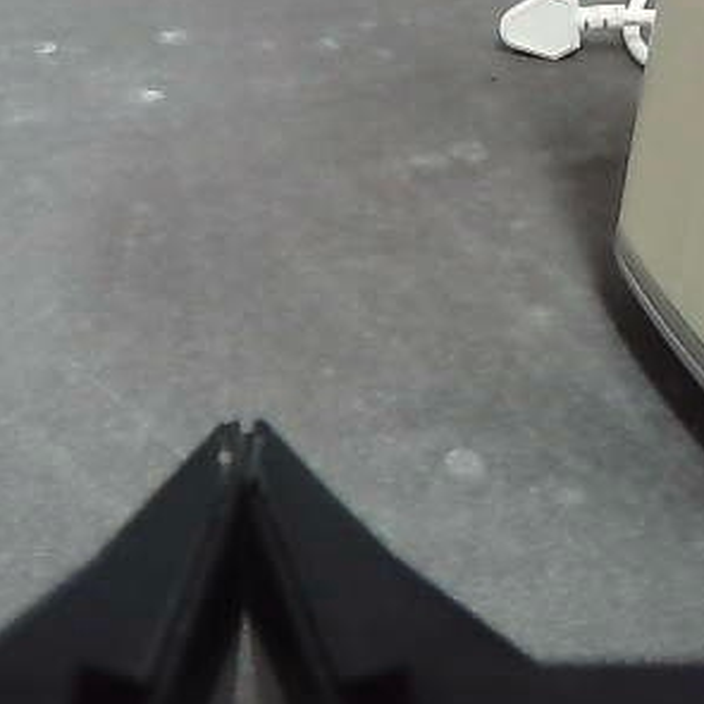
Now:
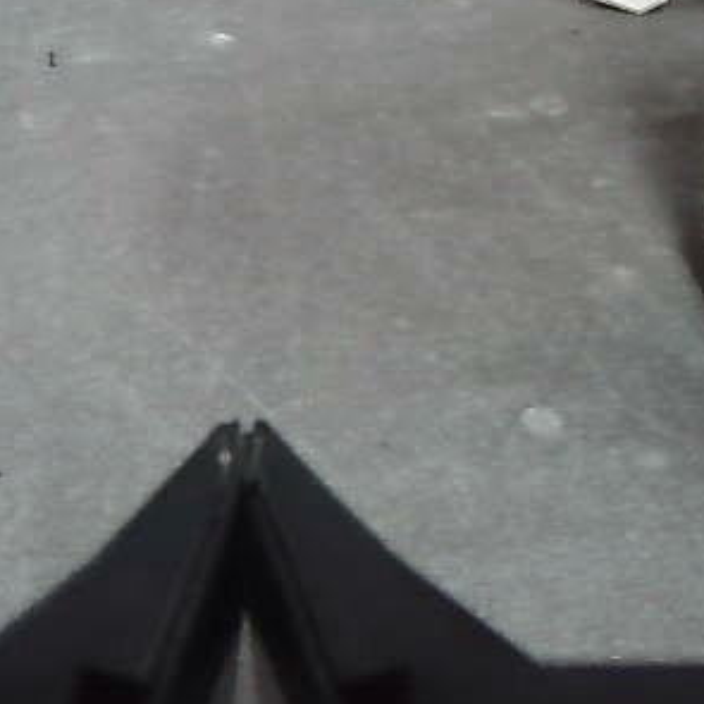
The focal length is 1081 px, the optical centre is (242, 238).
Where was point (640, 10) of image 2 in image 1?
[554, 56]
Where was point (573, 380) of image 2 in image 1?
[494, 421]
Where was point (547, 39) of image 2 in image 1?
[467, 87]
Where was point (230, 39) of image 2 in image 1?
[159, 95]
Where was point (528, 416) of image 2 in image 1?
[451, 458]
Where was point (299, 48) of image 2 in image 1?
[227, 103]
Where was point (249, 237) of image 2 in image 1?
[178, 292]
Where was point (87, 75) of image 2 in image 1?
[17, 136]
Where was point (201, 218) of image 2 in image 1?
[130, 275]
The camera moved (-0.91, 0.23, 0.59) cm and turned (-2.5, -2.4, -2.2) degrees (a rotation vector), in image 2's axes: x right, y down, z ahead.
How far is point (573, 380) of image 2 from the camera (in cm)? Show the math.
Same point in image 1: (494, 421)
Lens distortion: small
Without the rotation = (494, 421) rotated by (2.5, 2.4, 2.2) degrees = (534, 385)
Disparity in x = 534 - 573 = -39 px
Pixels from centre = 534 - 242 = 292 px
Depth = (focal length × move right - pixels from centre × move ahead) / disparity = (1081 × (-0.91) - 292 × 0.59) / (-39) = (-983.71 - 172.28) / (-39) = -1155.99 / (-39) = 29.6 cm
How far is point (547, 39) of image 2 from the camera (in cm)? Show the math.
Same point in image 1: (467, 87)
Lens distortion: small
Without the rotation = (467, 87) rotated by (2.5, 2.4, 2.2) degrees = (523, 47)
Disparity in x = 523 - 547 = -24 px
Pixels from centre = 523 - 242 = 281 px
Depth = (focal length × move right - pixels from centre × move ahead) / disparity = (1081 × (-0.91) - 281 × 0.59) / (-24) = (-983.71 - 165.79) / (-24) = -1149.5 / (-24) = 47.9 cm
